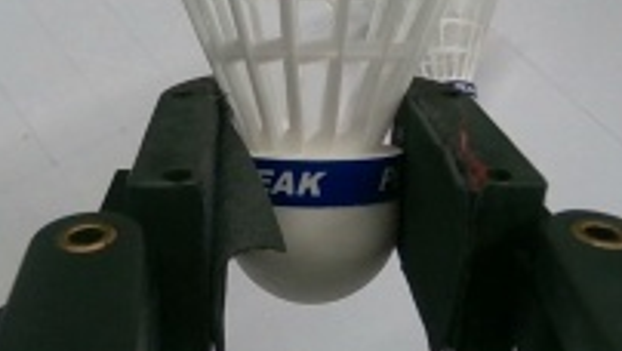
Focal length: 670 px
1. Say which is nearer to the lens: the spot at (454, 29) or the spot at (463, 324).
spot at (463, 324)
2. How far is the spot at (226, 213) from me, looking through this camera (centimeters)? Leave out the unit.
8.9
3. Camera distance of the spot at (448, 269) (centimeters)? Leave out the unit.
8.7
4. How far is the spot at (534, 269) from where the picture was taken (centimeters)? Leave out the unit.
8.2
